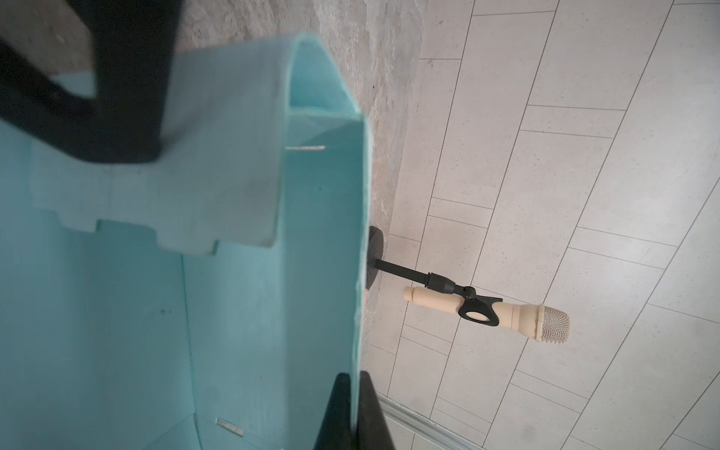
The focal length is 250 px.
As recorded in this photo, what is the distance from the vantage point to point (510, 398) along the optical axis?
0.58 metres

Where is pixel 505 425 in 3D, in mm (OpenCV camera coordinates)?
(384, 410, 606)

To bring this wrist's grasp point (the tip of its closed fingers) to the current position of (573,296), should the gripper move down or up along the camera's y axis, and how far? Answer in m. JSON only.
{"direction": "down", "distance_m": 0.046}

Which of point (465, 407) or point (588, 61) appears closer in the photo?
point (588, 61)

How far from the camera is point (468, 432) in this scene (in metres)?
0.65

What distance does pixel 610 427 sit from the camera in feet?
1.68

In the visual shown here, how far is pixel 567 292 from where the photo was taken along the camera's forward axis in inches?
19.17

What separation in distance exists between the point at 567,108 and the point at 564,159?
77 millimetres

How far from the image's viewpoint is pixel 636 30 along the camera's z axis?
37.2 cm

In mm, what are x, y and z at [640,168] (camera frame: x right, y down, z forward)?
(470, -111, 405)

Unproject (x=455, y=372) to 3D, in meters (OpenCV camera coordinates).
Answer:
(0.271, 0.303, 0.628)

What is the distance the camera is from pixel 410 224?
582 millimetres

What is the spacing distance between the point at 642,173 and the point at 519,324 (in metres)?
0.32

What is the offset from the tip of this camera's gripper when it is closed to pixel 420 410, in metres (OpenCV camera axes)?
(0.206, 0.387, 0.607)

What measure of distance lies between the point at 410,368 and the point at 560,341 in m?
0.41

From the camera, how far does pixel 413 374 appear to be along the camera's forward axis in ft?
2.24

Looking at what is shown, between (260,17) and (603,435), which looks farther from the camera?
(603,435)

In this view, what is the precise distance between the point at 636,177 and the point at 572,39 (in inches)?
9.09

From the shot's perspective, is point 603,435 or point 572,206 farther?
point 603,435

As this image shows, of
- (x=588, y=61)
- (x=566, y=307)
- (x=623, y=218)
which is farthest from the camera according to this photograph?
(x=566, y=307)

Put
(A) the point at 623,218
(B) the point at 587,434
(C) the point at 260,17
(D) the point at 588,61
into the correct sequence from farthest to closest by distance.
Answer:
1. (B) the point at 587,434
2. (A) the point at 623,218
3. (D) the point at 588,61
4. (C) the point at 260,17

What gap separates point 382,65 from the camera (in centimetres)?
32.3

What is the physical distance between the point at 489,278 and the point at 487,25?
442mm

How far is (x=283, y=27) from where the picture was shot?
170 mm

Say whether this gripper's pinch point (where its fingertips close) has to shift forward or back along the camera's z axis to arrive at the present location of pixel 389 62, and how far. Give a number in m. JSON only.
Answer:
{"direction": "forward", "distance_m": 0.248}

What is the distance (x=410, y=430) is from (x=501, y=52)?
829 millimetres

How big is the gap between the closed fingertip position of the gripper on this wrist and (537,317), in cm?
36.3
